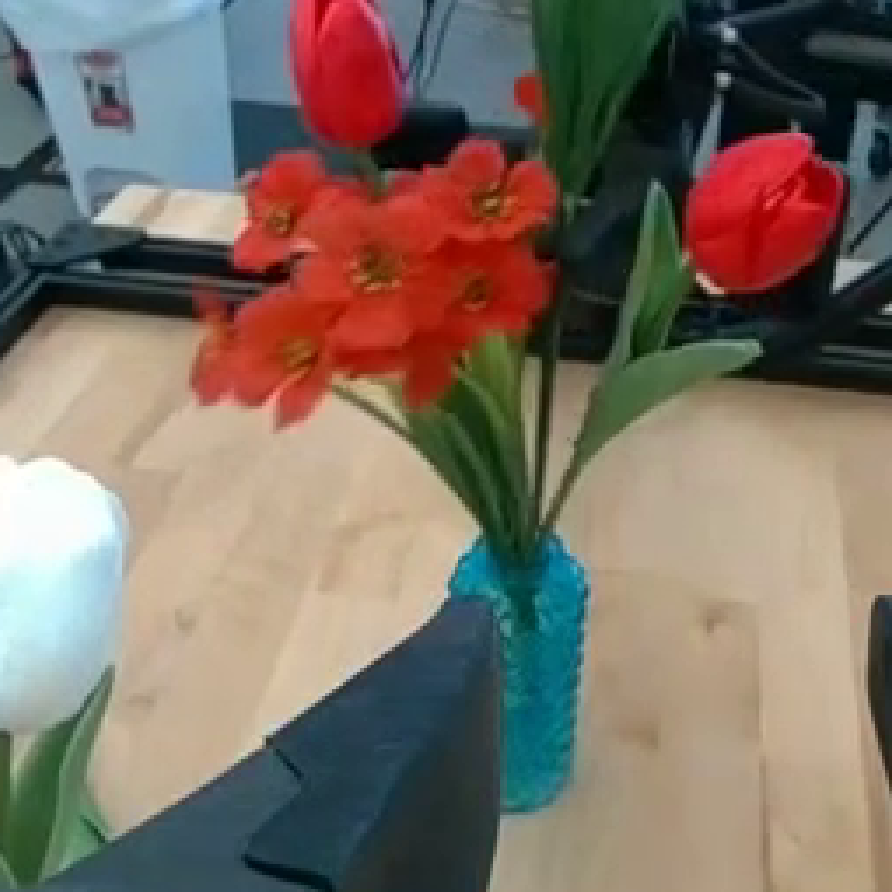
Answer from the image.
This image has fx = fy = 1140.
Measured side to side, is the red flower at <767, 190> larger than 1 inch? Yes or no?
yes
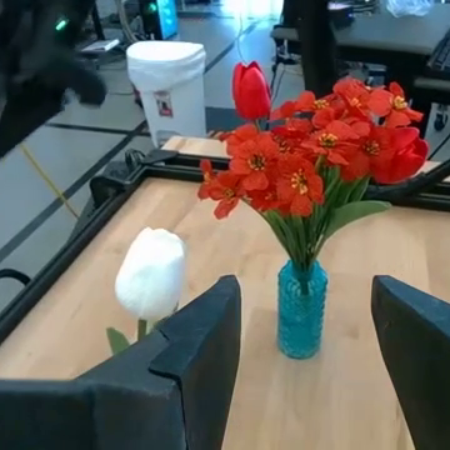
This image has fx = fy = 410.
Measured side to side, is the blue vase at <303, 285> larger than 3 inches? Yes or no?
no
